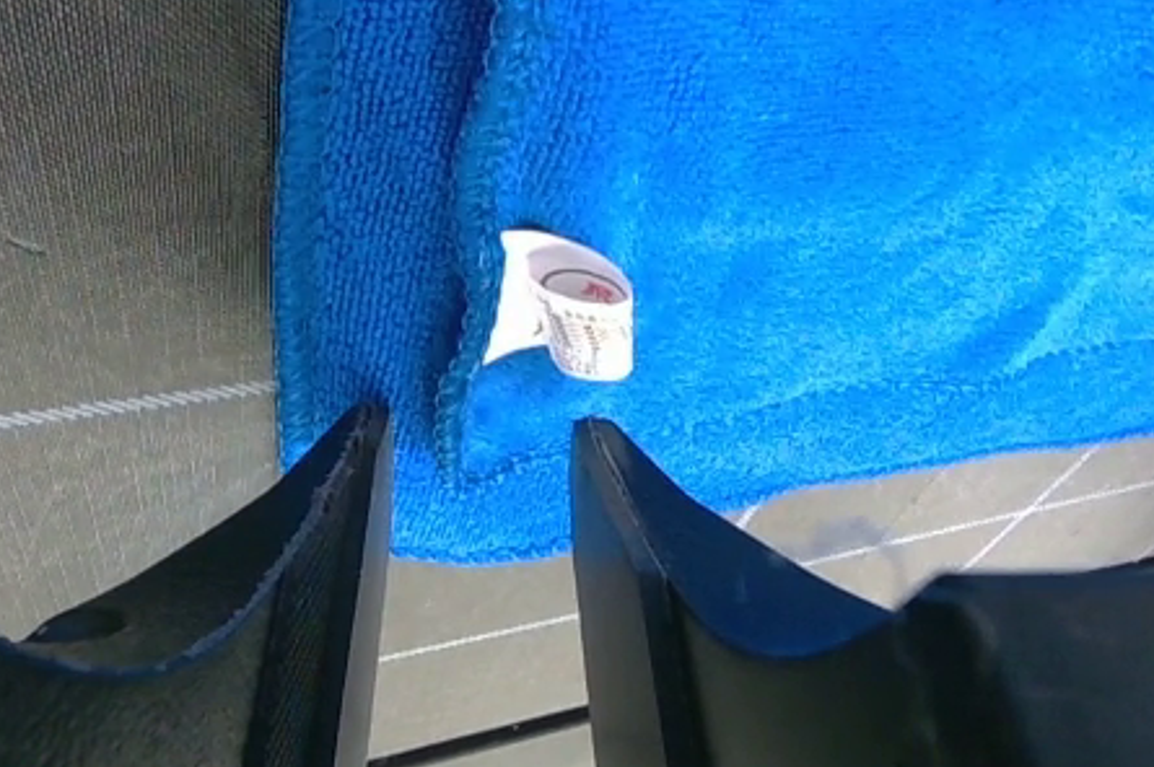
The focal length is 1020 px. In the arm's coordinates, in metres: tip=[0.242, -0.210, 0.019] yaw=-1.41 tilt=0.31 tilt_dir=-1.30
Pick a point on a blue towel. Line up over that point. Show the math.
Blue towel: pixel (888, 11)
Going straight down, the gripper lands at: (472, 425)
Error right in the picture ≈ 0.050 m
Error up in the picture ≈ 0.061 m
Picture right, in the arm's axes = (cos(yaw), sin(yaw)) = (cos(-1.41), sin(-1.41)) = (0.160, -0.987)
Picture up, in the arm's axes = (-sin(yaw), cos(yaw)) = (0.987, 0.160)
Move = error right × picture right + error up × picture up = 0.050 × (0.160, -0.987) + 0.061 × (0.987, 0.160) = (0.068, -0.040) m
Goal = tip + move = (0.242, -0.210) + (0.068, -0.040) = (0.310, -0.250) m
Distance to move = √(0.068² + (-0.040)²) = 0.079 m
Already lined up (within 0.02 m)? 0.079 ≥ 0.02, so no
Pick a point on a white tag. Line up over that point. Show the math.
White tag: pixel (564, 296)
Going straight down, the gripper lands at: (472, 425)
Error right in the picture ≈ 0.011 m
Error up in the picture ≈ 0.030 m
Picture right, in the arm's axes = (cos(yaw), sin(yaw)) = (cos(-1.41), sin(-1.41)) = (0.160, -0.987)
Picture up, in the arm's axes = (-sin(yaw), cos(yaw)) = (0.987, 0.160)
Move = error right × picture right + error up × picture up = 0.011 × (0.160, -0.987) + 0.030 × (0.987, 0.160) = (0.031, -0.006) m
Goal = tip + move = (0.242, -0.210) + (0.031, -0.006) = (0.273, -0.216) m
Distance to move = √(0.031² + (-0.006)²) = 0.032 m
Already lined up (within 0.02 m)? 0.032 ≥ 0.02, so no
